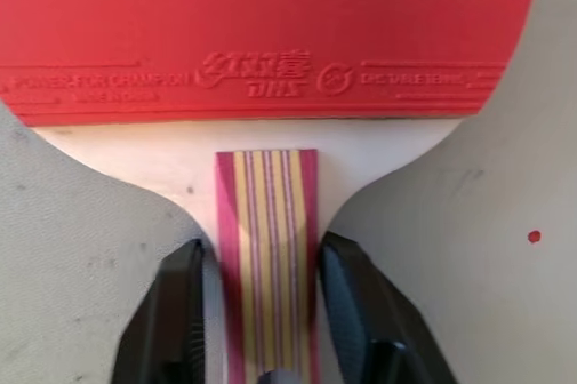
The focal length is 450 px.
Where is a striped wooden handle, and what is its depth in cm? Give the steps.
Pixel: (265, 248)
Edge pixels: (265, 150), (272, 370)
Apparent size = sqrt((272 - 265)^2 + (370 - 150)^2) = 220 px
Real size ≈ 5.7 cm
Distance = focal length * real size / apparent size = 450 * 5.7 / 220 = 11.7 cm
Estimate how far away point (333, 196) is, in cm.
11.5
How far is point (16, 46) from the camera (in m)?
0.093
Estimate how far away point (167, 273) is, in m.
0.104
